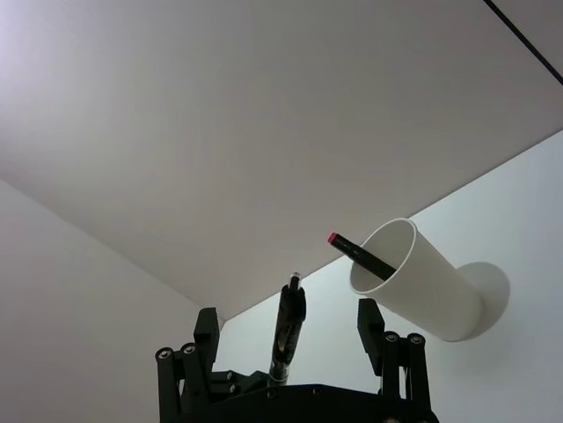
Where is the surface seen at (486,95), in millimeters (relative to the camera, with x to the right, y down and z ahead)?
(237, -133, 393)

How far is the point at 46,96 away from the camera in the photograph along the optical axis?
0.624m

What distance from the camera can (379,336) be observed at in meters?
0.155

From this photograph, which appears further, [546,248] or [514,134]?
[514,134]

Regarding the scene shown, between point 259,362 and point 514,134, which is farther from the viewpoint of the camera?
point 259,362

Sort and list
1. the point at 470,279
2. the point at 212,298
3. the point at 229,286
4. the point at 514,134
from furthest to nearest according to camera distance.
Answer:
1. the point at 212,298
2. the point at 229,286
3. the point at 514,134
4. the point at 470,279

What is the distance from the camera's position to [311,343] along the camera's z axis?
571 millimetres

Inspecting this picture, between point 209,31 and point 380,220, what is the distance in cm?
38.5

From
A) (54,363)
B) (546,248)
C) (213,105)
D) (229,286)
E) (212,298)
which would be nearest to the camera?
(546,248)

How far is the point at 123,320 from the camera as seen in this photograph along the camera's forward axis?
0.863 metres

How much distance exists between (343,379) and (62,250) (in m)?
0.752

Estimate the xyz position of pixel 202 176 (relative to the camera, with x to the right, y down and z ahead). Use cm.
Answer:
(-14.5, -6.5, 64.8)

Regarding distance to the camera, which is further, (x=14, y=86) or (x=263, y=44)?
(x=14, y=86)

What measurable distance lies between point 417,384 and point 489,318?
253 millimetres

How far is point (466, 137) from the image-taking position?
1.427ft

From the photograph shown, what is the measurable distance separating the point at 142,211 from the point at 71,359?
1.198ft

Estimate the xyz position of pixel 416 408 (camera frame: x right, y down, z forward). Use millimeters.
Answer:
(41, 60, 105)

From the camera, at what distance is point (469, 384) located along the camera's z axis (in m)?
0.315

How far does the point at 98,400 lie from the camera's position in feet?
2.505

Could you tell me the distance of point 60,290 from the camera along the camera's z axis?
2.676 ft

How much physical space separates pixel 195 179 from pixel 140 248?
0.393 metres

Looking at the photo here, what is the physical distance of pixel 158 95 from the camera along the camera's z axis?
1.798 ft

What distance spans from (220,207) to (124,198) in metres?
0.251
